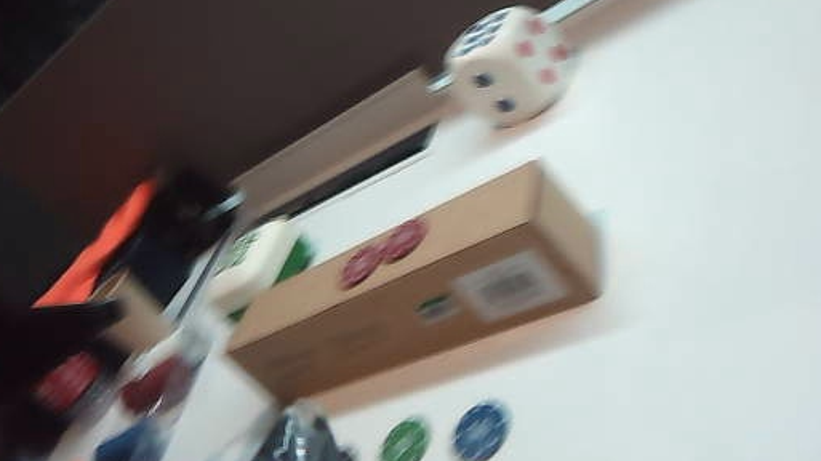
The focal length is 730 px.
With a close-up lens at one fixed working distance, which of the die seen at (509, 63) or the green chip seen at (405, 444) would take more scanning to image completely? the die
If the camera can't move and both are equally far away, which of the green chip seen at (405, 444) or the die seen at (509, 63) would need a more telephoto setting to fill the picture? the green chip
